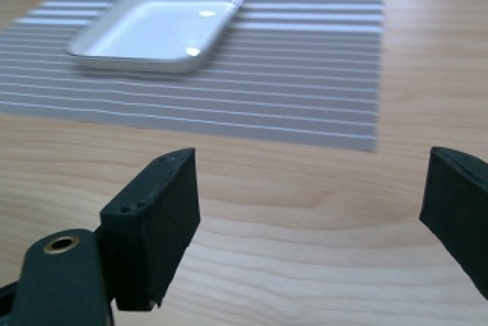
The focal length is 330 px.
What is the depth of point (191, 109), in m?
0.27
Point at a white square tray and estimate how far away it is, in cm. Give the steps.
Location: (156, 26)
Edge pixels: (78, 34), (227, 26)
Size in pixels = √((227 − 78)² + (34 − 26)²) = 149 px
True size ≈ 15.5 cm
Distance from the camera = focal length × true size ÷ size in pixels = 330 × 15.5 ÷ 149 = 34.3 cm
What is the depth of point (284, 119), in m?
0.25
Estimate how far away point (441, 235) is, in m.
0.09
